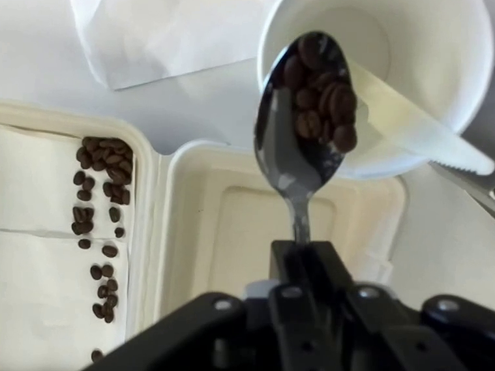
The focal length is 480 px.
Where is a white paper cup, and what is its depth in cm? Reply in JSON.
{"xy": [415, 34], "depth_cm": 23.6}
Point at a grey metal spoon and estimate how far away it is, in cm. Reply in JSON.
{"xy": [299, 160], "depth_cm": 16.3}
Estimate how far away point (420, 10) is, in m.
0.216
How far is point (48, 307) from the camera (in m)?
0.368
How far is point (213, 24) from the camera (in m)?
0.295
